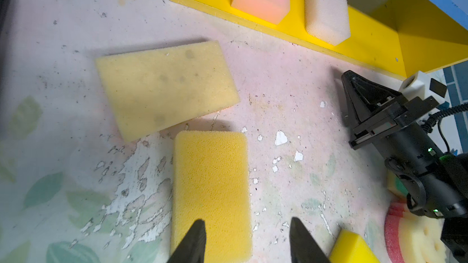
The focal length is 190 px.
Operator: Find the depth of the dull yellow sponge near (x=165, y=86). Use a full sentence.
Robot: The estimated depth of the dull yellow sponge near (x=165, y=86) from the camera is 7 in.
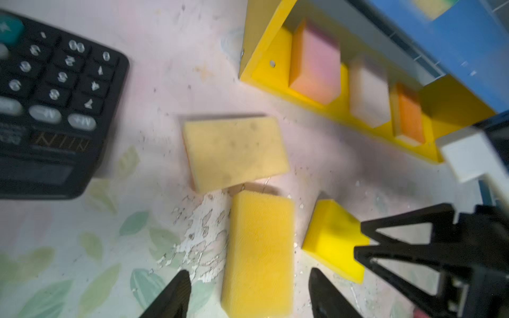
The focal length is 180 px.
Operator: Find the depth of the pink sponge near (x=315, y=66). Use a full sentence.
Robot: The estimated depth of the pink sponge near (x=315, y=66) from the camera is 10 in.
